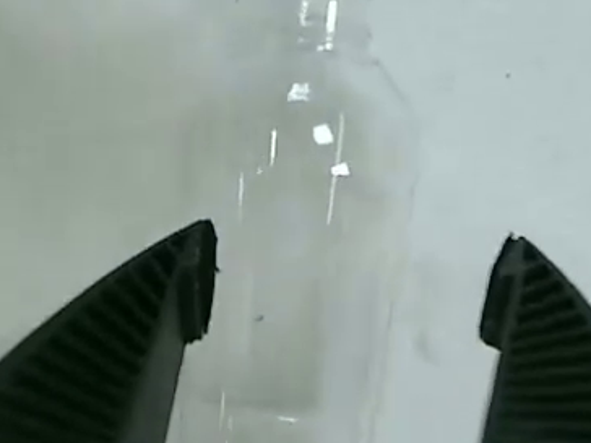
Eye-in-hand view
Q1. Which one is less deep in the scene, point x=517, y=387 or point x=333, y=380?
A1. point x=517, y=387

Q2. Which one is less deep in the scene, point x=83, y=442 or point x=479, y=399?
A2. point x=83, y=442

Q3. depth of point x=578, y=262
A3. 17.0 cm

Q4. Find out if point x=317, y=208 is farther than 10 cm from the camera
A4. yes

